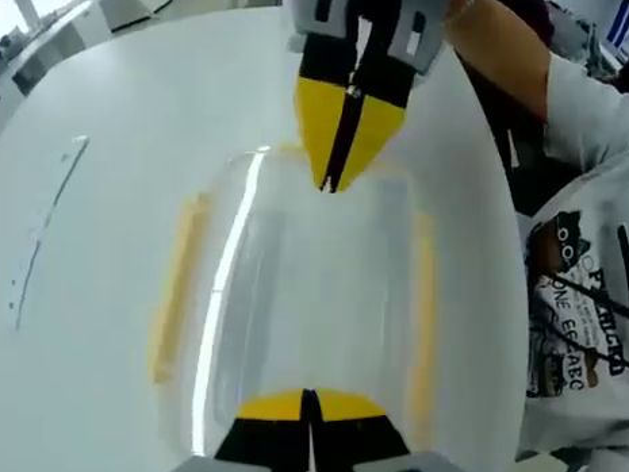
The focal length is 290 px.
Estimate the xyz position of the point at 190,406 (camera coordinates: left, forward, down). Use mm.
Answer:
(94, 172, 127)

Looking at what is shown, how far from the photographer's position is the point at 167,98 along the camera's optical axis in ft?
1.074

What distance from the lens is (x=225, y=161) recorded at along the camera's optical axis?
0.881ft

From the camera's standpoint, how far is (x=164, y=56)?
0.395m

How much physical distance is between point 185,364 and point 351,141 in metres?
0.191

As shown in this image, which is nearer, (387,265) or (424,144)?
(387,265)

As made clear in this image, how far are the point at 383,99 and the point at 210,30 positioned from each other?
0.534 metres

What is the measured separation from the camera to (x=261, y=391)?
0.179m

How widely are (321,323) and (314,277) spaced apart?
3.6cm

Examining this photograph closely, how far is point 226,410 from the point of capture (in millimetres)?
172

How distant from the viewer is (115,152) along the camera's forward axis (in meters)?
0.287

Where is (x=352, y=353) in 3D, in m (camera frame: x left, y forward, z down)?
(-0.028, 0.191, 0.084)

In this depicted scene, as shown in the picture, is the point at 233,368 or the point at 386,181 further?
the point at 386,181

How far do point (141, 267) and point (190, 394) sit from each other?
0.119 meters

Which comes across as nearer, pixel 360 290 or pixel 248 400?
pixel 248 400

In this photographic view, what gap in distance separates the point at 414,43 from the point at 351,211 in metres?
0.155

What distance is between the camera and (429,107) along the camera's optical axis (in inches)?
12.11

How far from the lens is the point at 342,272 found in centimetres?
21.8

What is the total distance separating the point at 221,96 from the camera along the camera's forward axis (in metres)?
0.318

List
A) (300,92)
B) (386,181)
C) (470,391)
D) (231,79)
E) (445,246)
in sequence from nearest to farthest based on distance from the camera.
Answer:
(300,92), (470,391), (445,246), (386,181), (231,79)

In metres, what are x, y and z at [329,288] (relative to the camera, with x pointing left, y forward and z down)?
(-0.011, 0.212, 0.040)

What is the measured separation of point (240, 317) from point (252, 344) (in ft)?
0.074

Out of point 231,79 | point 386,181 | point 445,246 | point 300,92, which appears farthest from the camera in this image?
point 231,79
